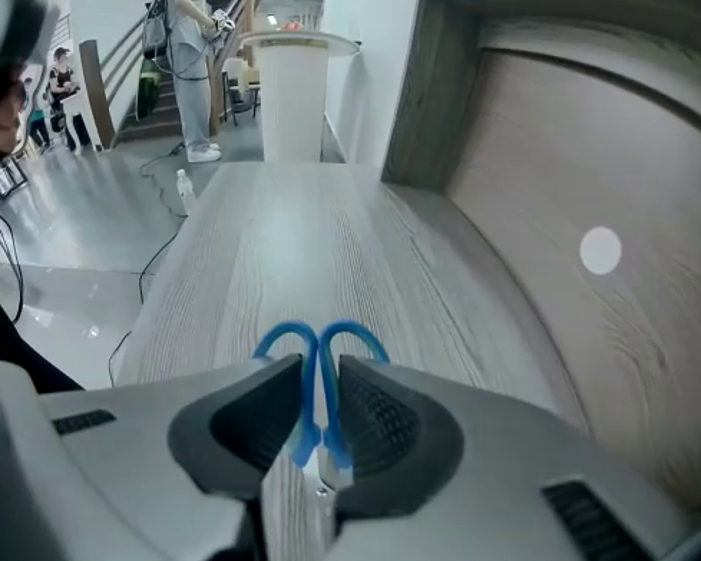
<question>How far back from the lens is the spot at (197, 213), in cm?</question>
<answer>The z-distance from the camera to the spot at (197, 213) is 25.4cm.</answer>
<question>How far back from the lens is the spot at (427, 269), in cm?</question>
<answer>The z-distance from the camera to the spot at (427, 269) is 26.6cm.</answer>
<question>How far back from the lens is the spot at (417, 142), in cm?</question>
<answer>The z-distance from the camera to the spot at (417, 142) is 33.7cm.</answer>
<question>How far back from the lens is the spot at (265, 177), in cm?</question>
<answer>The z-distance from the camera to the spot at (265, 177) is 34.0cm.</answer>
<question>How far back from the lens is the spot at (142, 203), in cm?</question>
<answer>The z-distance from the camera to the spot at (142, 203) is 82.3cm.</answer>
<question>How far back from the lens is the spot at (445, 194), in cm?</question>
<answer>The z-distance from the camera to the spot at (445, 194) is 40.3cm.</answer>
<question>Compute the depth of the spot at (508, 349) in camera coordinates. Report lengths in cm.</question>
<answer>The z-distance from the camera to the spot at (508, 349) is 21.2cm.</answer>
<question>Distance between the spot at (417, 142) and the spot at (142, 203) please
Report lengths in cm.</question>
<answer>From the spot at (417, 142) to the spot at (142, 203) it is 136.7cm.</answer>
